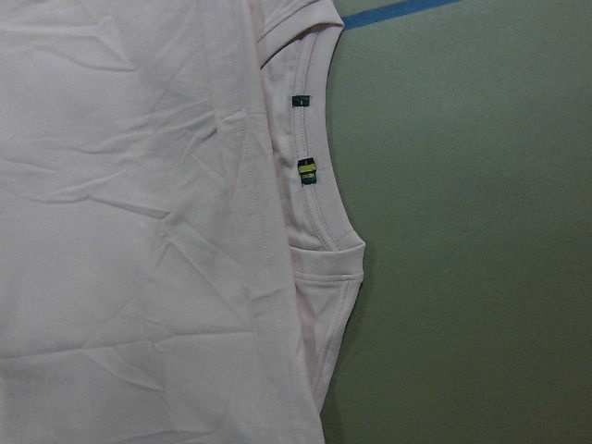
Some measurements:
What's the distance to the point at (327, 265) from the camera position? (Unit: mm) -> 289
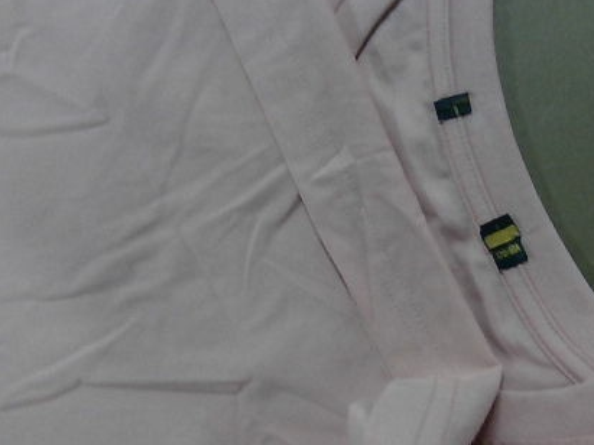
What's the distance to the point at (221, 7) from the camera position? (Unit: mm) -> 259
